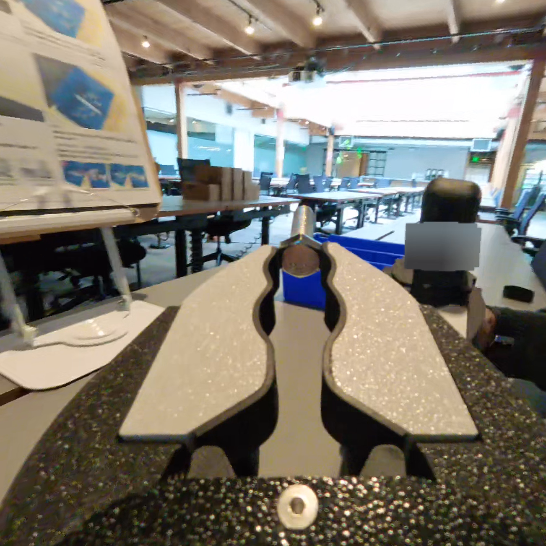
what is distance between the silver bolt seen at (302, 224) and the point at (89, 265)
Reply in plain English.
Measured in 3D, the distance from the silver bolt seen at (302, 224) to the point at (89, 265) is 2.30 m.
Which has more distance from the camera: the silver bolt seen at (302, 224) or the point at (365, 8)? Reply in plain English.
Between the point at (365, 8) and the silver bolt seen at (302, 224), the more distant from the lens is the point at (365, 8).
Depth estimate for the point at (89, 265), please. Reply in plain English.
From where the picture was taken, the point at (89, 265) is about 2.15 m away.
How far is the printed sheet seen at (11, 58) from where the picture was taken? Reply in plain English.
From the viewpoint of this photo, the printed sheet seen at (11, 58) is 0.44 m away.
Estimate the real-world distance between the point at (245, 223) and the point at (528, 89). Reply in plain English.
The point at (245, 223) and the point at (528, 89) are 4.72 m apart.
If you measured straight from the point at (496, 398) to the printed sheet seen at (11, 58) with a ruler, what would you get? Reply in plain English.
Measured in 3D, the distance from the point at (496, 398) to the printed sheet seen at (11, 58) is 0.58 m.
